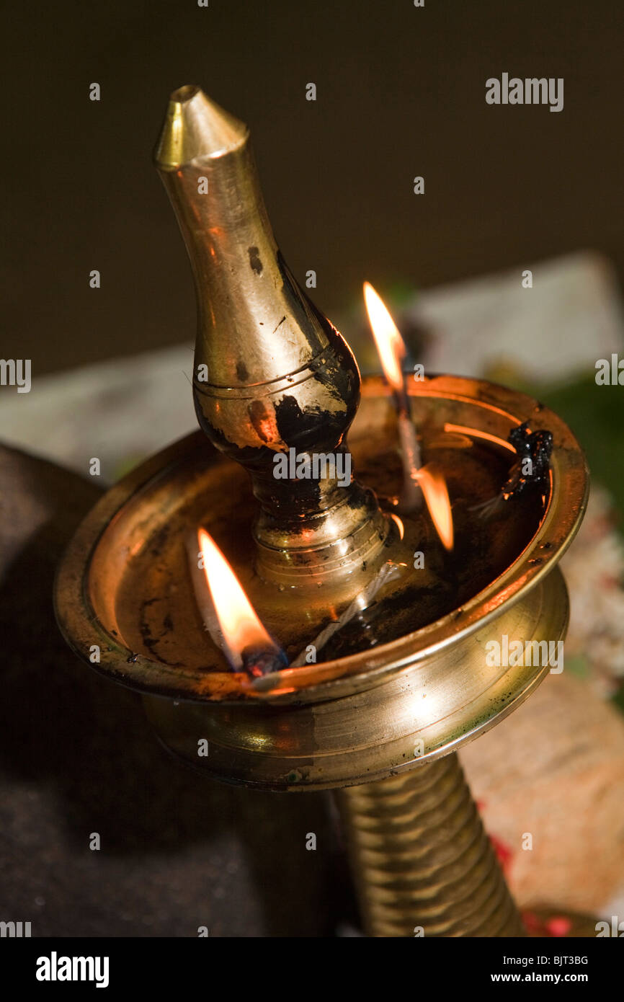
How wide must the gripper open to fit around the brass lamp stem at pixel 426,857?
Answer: 0.043 metres
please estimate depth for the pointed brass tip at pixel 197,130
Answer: 0.327 metres
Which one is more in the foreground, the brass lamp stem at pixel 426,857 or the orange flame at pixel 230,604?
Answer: the orange flame
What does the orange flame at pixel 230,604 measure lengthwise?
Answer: 0.034 metres
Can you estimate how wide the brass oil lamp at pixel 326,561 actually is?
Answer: 0.138 metres
